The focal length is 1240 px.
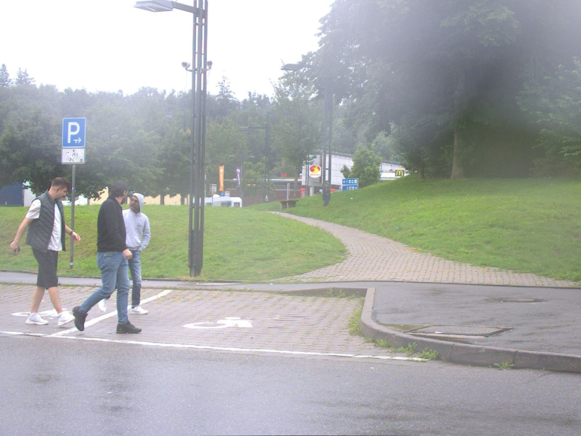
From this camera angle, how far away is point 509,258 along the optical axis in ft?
77.7

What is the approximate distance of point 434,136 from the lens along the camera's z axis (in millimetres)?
49915

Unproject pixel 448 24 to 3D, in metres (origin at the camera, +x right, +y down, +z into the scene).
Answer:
(5.79, -7.05, 45.60)

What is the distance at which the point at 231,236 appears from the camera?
27.2m

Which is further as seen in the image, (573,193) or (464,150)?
(464,150)

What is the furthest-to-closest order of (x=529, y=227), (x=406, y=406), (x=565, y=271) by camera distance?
(x=529, y=227) → (x=565, y=271) → (x=406, y=406)

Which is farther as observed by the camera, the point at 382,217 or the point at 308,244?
the point at 382,217

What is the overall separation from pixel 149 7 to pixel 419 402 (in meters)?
13.8

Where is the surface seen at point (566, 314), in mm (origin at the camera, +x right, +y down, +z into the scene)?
(3404, 1185, 15336)

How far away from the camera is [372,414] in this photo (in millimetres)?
8954

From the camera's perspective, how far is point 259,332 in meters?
15.0

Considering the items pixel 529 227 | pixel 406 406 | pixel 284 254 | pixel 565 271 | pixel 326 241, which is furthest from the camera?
pixel 529 227

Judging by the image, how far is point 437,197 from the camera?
3966cm

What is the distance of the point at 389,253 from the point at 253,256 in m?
2.96

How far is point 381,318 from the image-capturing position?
14.7 m

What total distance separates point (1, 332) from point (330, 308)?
4788mm

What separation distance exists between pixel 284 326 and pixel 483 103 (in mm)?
30727

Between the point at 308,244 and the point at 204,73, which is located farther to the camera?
the point at 308,244

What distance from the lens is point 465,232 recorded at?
29.3 m

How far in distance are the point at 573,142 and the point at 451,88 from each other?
8.40 m

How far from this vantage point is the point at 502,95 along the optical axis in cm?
4604

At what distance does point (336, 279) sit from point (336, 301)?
2914mm

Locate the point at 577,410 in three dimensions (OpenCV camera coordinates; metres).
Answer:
(2.13, 1.41, 9.19)
